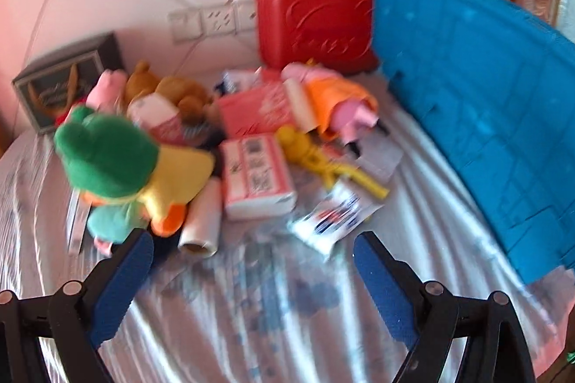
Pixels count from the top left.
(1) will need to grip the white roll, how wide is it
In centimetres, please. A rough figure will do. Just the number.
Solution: 4
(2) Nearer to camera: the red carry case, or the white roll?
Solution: white roll
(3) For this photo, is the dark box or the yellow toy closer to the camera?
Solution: yellow toy
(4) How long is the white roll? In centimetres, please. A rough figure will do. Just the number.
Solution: 10
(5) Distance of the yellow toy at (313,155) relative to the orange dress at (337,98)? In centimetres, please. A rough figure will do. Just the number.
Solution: 9
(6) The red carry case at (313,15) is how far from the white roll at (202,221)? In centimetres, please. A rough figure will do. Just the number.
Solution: 43
